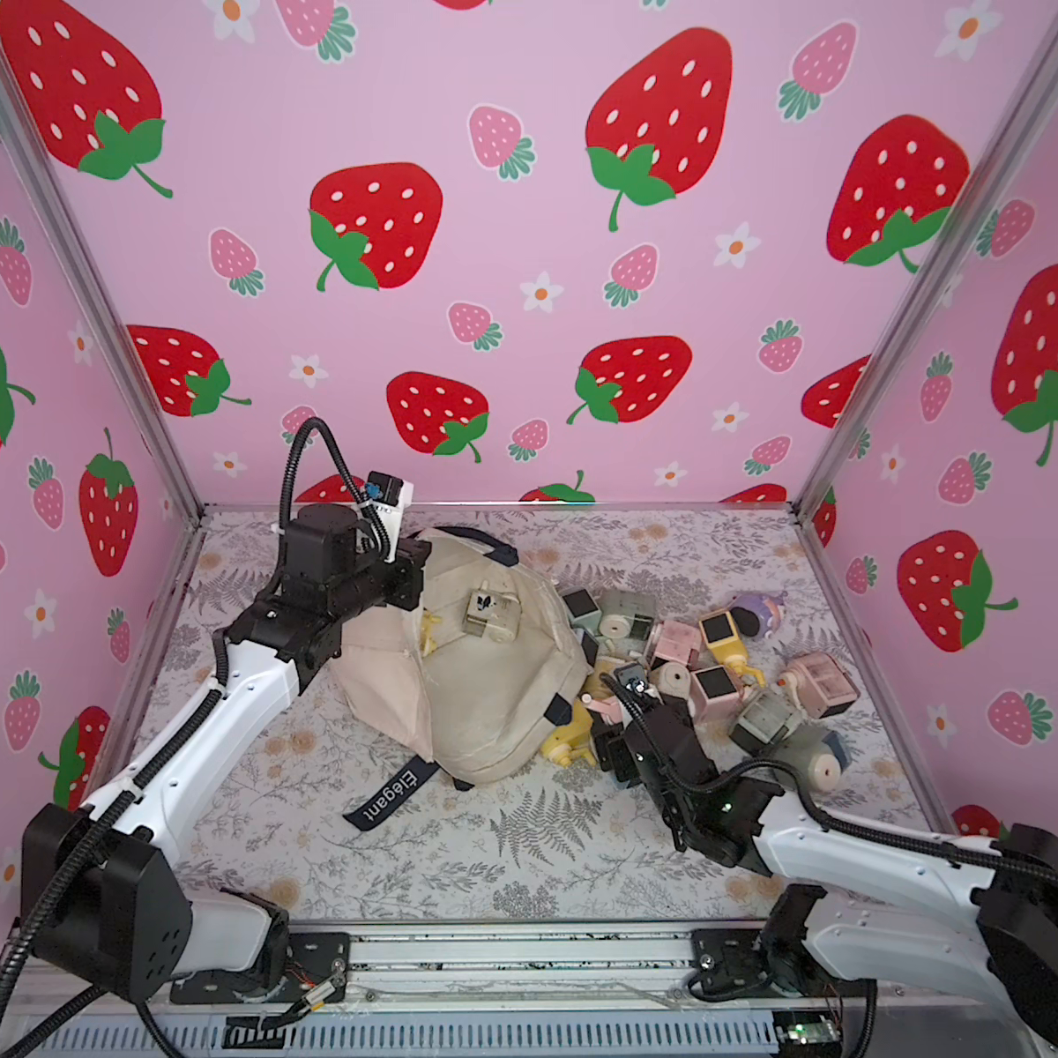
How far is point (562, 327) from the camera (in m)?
1.000
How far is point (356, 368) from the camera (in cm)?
106.0
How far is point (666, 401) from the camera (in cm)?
110.1
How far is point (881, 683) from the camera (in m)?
1.053
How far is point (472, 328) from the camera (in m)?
0.998
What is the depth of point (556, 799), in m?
0.885
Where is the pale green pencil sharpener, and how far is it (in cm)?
(771, 711), 90.7 cm
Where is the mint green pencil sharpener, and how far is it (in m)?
(583, 609), 0.995 m
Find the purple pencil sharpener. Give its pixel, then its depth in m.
(757, 614), 1.000 m
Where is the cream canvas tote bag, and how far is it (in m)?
(467, 667), 1.036 m
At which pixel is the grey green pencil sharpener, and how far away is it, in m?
(628, 619), 1.006 m
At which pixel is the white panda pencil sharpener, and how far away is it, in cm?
(490, 614), 101.3 cm
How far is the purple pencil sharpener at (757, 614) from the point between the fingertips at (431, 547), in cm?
54.6
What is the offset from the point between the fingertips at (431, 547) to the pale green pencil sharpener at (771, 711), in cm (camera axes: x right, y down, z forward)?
47.2, 22.9, 11.3
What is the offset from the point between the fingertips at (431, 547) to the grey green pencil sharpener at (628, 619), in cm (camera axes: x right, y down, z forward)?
29.6, 10.6, 21.2
